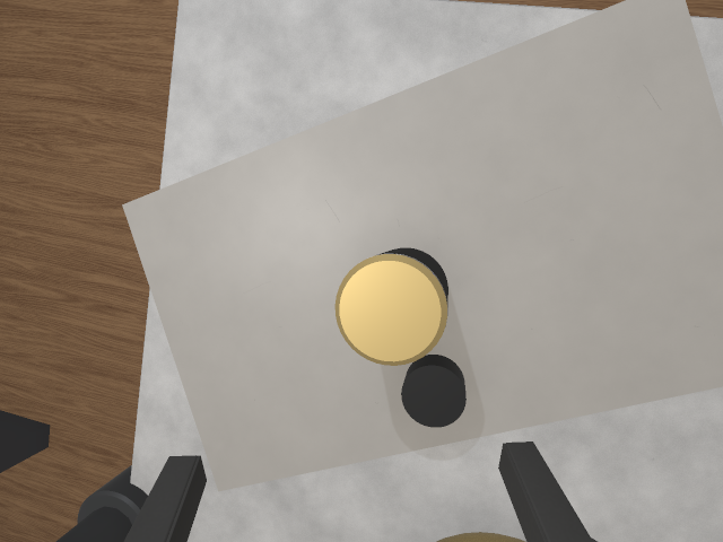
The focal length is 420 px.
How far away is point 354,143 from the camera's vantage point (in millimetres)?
378

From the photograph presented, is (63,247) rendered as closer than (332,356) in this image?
No

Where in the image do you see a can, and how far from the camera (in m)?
(393, 306), 0.272 m

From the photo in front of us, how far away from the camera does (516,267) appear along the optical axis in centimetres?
36.0

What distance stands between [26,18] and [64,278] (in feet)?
2.796

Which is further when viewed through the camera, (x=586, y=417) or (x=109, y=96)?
(x=109, y=96)

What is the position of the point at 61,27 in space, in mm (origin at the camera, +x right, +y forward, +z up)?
(-959, 1359, 779)

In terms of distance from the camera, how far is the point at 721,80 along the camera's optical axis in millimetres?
318

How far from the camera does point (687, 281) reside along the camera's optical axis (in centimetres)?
33.5

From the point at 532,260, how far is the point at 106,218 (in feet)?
4.697

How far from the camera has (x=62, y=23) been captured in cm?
135.7

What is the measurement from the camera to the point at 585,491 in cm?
36.6

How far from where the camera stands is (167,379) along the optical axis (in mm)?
440

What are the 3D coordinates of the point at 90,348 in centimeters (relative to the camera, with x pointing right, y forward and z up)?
(-92.4, 145.1, -26.4)

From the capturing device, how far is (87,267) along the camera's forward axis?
142.3 cm

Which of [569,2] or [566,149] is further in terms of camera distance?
[569,2]

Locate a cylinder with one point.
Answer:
(434, 391)

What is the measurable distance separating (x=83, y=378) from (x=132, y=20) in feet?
3.880

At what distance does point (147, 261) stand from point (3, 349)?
1.558 meters
